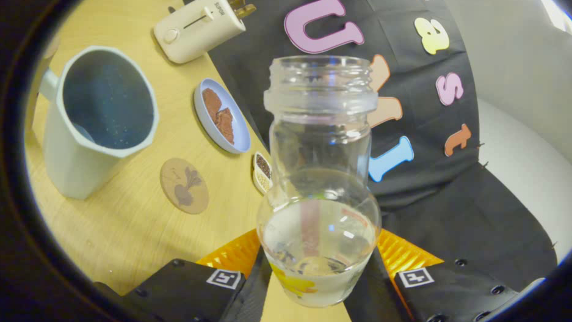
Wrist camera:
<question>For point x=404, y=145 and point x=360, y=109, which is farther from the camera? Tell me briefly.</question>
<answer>That's point x=404, y=145.</answer>
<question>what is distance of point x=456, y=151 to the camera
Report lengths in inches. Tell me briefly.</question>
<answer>38.3in, roughly.</answer>
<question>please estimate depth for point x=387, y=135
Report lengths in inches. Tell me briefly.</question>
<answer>Roughly 34.8in.</answer>
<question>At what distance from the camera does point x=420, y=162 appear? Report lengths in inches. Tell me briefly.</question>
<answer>38.1in or so.</answer>
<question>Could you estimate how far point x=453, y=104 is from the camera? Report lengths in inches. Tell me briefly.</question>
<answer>Estimated at 33.3in.</answer>
